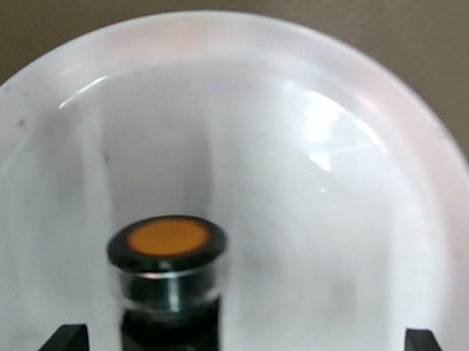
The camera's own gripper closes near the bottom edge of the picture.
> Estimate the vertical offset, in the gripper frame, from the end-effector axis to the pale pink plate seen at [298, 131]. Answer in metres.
up: 0.06
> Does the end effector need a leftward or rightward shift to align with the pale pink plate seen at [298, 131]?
right
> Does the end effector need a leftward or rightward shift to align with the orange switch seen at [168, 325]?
left
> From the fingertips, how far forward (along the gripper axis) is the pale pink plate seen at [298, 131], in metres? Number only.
0.02
